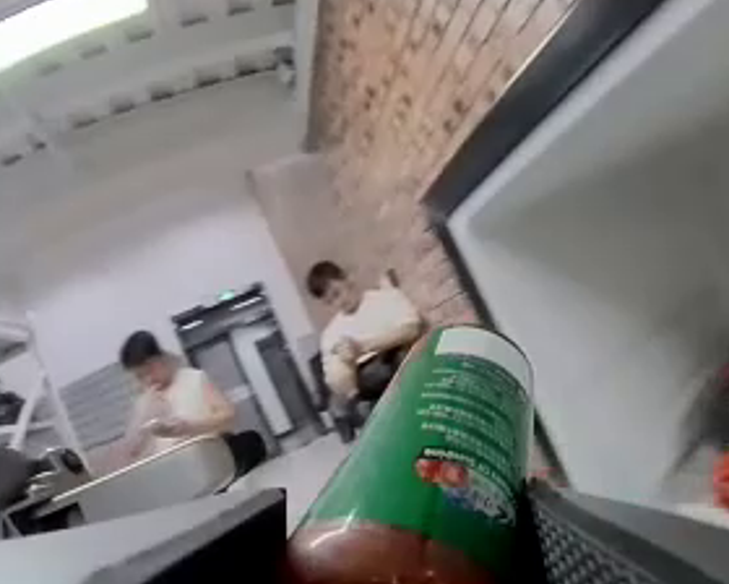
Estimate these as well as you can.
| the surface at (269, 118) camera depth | 7 feet |
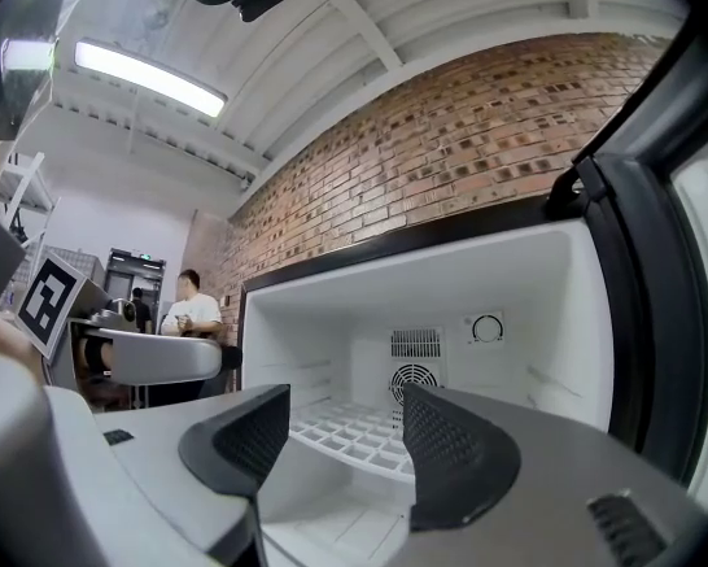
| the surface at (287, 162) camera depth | 5 feet |
